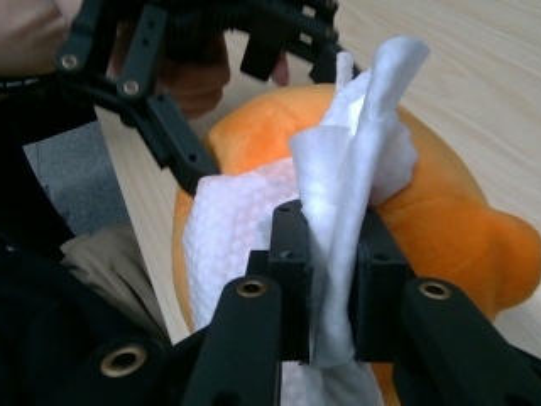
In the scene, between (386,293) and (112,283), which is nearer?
(386,293)

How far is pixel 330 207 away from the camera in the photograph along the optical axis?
88 millimetres

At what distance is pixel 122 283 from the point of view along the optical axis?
34.3cm

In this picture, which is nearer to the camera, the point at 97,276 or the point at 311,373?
the point at 311,373

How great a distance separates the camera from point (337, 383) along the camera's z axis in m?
0.081

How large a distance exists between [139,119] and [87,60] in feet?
0.099

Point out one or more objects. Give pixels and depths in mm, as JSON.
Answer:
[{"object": "folded white wipe", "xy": [359, 136], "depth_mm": 86}, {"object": "orange plush toy", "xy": [452, 220], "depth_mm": 98}]

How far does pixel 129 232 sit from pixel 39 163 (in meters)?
1.377

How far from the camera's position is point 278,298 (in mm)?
64

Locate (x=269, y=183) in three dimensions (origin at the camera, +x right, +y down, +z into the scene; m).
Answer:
(0.000, -0.006, 0.110)

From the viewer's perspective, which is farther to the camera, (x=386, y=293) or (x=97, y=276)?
(x=97, y=276)

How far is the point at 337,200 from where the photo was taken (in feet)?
0.289

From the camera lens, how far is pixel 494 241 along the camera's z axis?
112 mm

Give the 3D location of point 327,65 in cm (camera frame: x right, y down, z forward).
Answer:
(2.9, -7.0, 18.5)

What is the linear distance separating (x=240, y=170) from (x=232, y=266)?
0.053 metres

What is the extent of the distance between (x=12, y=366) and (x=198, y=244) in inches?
9.03

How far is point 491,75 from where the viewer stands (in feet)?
0.833

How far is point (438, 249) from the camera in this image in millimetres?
95
